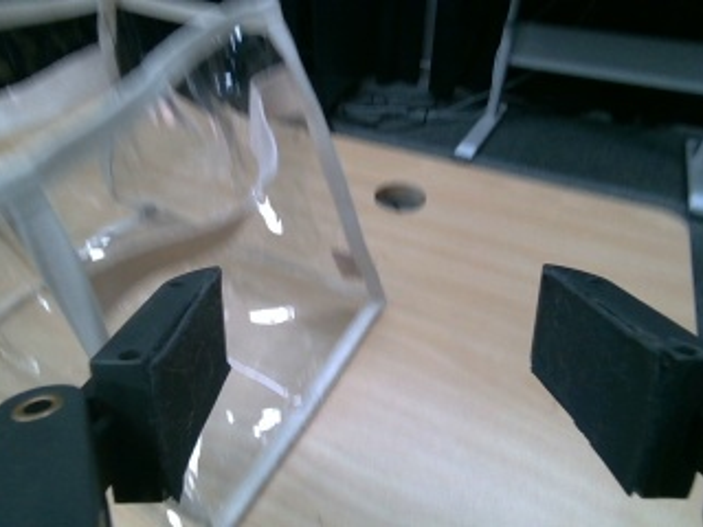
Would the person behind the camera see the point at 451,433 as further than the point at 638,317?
Yes

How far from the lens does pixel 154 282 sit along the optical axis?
1.209ft

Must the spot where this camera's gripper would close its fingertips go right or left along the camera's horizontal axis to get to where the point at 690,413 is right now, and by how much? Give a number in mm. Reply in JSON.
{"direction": "right", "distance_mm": 43}

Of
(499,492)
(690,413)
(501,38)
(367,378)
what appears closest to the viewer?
(690,413)

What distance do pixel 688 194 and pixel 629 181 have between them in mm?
179

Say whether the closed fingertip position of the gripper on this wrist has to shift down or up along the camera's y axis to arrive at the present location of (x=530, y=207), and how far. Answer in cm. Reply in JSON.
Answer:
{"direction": "up", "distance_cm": 5.9}

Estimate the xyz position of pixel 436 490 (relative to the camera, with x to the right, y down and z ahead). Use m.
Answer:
(0.045, 0.122, 0.257)

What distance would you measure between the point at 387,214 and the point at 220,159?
0.197 meters

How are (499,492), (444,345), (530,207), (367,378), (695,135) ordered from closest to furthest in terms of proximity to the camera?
(499,492) < (367,378) < (444,345) < (530,207) < (695,135)

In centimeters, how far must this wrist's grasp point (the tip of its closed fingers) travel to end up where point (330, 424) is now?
19.5

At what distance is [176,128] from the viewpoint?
557 mm

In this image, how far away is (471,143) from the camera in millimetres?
1796

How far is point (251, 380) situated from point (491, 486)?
6.03 inches

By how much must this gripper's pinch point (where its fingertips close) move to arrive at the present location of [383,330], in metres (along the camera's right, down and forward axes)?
(0.016, 0.041, 0.225)

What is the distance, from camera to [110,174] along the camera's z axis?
483mm

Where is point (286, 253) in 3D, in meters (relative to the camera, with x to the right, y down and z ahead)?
(-0.054, -0.008, 0.394)

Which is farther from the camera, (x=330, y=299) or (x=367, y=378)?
(x=330, y=299)

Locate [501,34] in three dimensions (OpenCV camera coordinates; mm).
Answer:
(592, -905, 1888)

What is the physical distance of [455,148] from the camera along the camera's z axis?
5.944 feet

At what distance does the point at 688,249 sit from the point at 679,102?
1.876m

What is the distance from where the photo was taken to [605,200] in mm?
459

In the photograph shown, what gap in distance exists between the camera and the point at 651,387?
0.069 m

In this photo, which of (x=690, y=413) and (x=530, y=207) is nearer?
(x=690, y=413)

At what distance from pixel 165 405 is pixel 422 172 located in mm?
453

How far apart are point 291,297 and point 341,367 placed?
2.86 inches

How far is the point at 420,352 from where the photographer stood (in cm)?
32.4

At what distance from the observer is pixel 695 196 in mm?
1551
